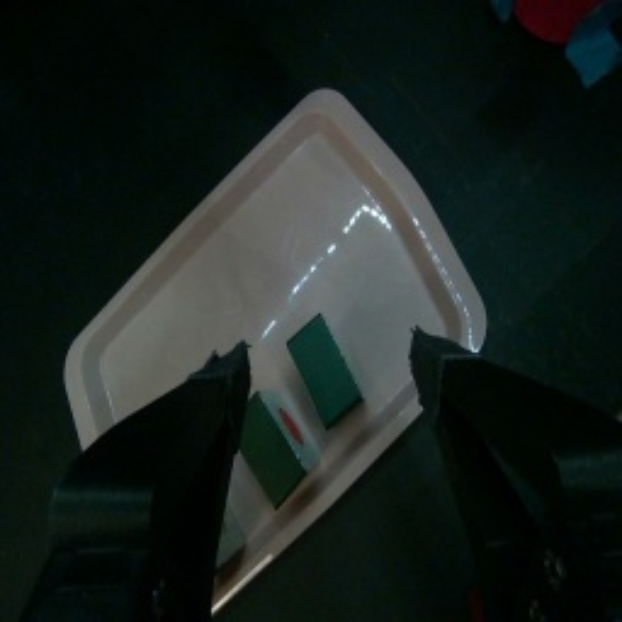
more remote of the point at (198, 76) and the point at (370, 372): The point at (198, 76)
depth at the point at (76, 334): 29.3 centimetres
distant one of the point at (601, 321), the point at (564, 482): The point at (601, 321)
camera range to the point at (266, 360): 25.0 centimetres
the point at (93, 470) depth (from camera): 7.4 centimetres
